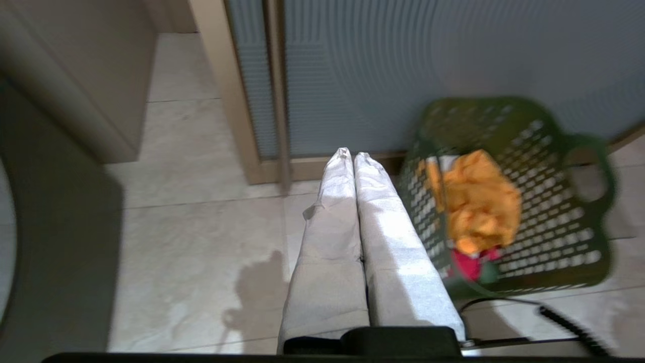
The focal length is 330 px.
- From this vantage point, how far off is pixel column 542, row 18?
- Maybe 475 mm.
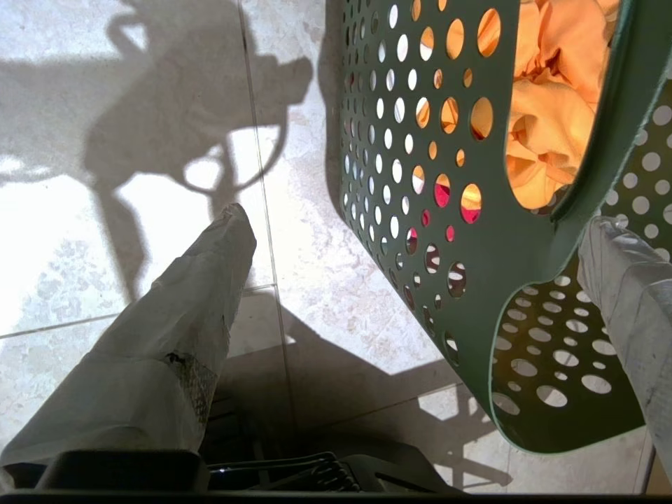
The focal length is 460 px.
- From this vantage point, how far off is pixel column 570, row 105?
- Maybe 397 mm.
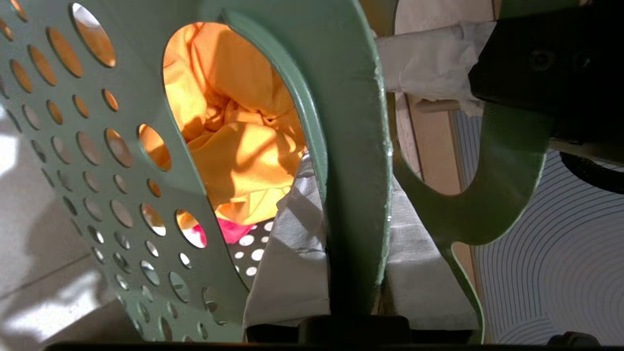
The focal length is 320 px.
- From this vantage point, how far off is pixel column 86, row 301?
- Maybe 415 mm.
